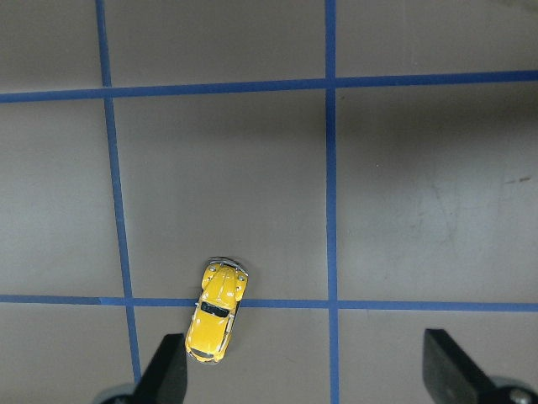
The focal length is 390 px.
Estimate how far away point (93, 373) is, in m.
0.486
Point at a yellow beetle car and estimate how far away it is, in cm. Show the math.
Pixel: (224, 279)
Edge pixels: (201, 362), (230, 259)
Size in pixels = sqrt((230 - 201)**2 + (362 - 259)**2) = 107 px
Actual size ~ 12.0 cm
Depth = focal length * actual size / size in pixels = 390 * 12.0 / 107 = 43.7 cm
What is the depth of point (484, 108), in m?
0.385
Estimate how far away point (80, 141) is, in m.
0.435
